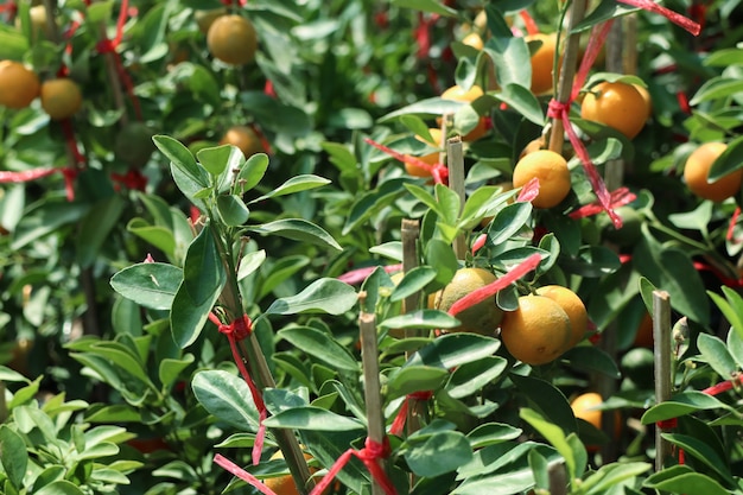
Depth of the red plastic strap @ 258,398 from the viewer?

0.984 m

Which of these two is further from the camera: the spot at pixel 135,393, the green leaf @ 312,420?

the spot at pixel 135,393

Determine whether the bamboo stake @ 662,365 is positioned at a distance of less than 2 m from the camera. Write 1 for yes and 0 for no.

1

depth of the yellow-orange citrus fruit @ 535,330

0.980 m

